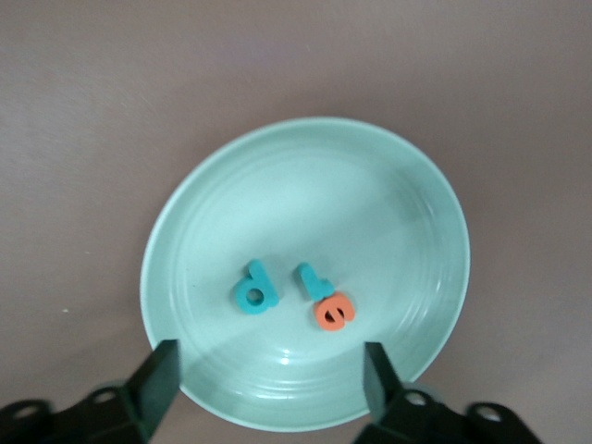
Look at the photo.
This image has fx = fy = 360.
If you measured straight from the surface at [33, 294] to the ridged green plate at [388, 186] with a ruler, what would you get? Somewhere around 221 mm.
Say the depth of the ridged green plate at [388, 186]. Roughly 224 mm from the viewpoint.
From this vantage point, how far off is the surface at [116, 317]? 219 mm from the camera.
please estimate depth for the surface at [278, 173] Around 211 mm.
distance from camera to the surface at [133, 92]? About 192 mm.
